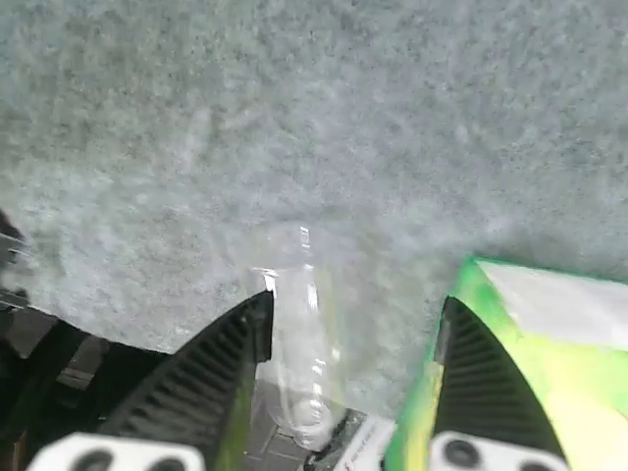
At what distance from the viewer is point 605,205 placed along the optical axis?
0.684 feet

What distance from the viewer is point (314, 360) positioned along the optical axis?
23.6 cm

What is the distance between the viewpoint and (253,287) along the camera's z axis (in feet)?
0.71

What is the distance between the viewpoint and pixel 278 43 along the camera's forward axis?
0.17 m

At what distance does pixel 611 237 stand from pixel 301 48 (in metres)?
0.17

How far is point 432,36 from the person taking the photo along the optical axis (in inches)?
6.80

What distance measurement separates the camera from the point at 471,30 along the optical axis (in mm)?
173

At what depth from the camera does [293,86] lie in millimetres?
177

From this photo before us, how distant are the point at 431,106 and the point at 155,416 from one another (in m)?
0.15

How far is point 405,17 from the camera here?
0.556 feet

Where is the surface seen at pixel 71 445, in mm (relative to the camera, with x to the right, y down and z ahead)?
(-41, 34, 72)

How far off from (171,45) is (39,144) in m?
0.07

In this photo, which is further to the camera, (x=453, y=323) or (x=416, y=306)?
(x=416, y=306)

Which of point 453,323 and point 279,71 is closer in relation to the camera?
point 453,323

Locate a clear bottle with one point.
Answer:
[296,339]

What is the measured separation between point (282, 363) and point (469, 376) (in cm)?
15.2

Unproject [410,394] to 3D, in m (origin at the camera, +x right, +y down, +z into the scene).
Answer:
(0.049, 0.088, 0.247)
